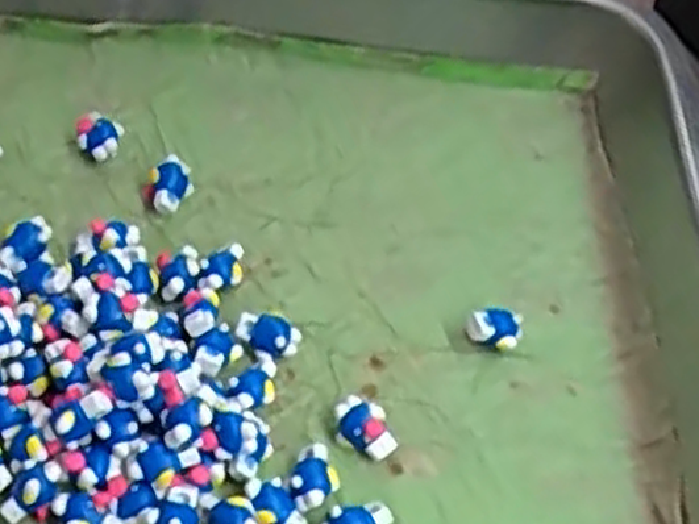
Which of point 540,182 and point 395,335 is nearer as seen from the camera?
point 395,335

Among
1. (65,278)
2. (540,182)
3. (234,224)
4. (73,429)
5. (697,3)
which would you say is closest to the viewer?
(73,429)

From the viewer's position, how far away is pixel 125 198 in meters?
0.38

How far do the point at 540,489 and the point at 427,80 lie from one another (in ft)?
0.59

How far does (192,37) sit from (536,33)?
0.14 m

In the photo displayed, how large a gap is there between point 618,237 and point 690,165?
3.7 cm

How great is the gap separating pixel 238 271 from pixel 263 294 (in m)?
0.01

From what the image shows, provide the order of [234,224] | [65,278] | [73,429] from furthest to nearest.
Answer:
1. [234,224]
2. [65,278]
3. [73,429]

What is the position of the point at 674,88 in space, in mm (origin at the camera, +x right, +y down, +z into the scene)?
(115, -62, 398)

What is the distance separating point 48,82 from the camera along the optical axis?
0.41m

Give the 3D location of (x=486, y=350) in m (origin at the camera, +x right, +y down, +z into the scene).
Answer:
(0.047, 0.032, 0.368)

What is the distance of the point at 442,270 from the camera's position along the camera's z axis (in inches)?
15.22

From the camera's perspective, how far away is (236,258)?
1.188ft

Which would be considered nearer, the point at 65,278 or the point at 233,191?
the point at 65,278

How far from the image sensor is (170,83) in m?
0.42

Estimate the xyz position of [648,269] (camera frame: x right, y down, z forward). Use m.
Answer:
(0.104, 0.004, 0.385)

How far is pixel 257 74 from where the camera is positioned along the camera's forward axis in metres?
0.42

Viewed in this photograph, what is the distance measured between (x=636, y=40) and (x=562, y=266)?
91 mm

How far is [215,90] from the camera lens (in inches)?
16.42

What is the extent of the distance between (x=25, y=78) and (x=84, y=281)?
4.66 inches

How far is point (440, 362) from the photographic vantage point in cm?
36.3

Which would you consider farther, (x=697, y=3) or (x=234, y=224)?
(x=697, y=3)
